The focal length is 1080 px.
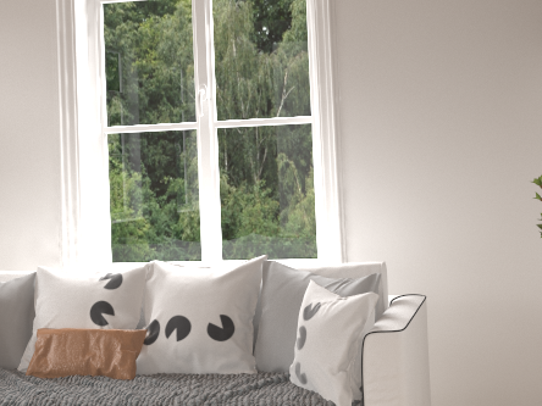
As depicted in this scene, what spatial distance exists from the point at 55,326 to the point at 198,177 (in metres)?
1.11

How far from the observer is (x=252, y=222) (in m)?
4.69

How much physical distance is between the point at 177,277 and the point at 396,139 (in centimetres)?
108

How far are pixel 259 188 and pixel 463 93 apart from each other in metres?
0.98

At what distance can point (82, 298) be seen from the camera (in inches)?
153

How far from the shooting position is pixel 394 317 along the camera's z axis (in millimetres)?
3433

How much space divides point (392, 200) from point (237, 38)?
1001 millimetres

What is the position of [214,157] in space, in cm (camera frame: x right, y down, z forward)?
(-25, -20, 470)

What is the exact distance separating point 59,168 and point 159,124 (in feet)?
1.56

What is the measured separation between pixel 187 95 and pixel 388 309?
60.3 inches

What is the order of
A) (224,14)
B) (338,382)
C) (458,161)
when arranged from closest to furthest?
1. (338,382)
2. (458,161)
3. (224,14)

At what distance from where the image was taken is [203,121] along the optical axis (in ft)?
15.4

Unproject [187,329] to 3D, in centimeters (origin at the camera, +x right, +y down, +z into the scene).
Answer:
(-28, 43, 373)

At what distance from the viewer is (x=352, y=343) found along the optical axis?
129 inches

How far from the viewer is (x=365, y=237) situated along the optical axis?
4377mm

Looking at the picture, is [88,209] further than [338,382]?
Yes

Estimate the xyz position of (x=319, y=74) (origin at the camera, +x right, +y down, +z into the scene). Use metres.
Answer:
(0.20, -0.53, 4.42)

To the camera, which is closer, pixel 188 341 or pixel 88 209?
pixel 188 341

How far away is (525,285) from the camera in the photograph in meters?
4.25

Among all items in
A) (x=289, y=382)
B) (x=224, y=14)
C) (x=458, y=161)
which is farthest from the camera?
(x=224, y=14)

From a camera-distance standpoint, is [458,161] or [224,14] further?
[224,14]

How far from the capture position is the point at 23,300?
4.02 metres

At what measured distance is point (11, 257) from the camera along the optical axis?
15.5 ft
